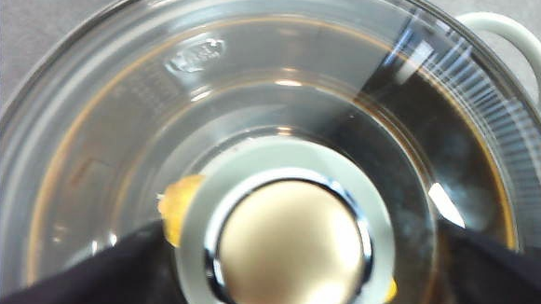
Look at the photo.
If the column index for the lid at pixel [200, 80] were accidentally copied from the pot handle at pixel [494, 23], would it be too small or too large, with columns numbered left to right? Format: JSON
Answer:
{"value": "too large"}
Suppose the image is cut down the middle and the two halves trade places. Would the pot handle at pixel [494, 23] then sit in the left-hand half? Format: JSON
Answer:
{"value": "yes"}
